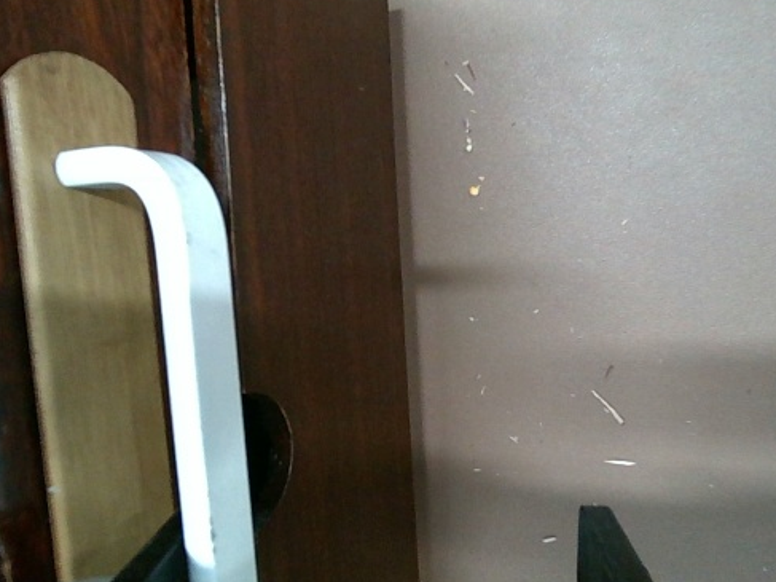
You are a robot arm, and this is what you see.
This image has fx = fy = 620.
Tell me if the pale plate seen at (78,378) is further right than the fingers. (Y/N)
N
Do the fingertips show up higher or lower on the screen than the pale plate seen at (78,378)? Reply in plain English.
The fingertips are lower in the image.
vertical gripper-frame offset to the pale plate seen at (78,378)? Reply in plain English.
Should be 46 mm up.
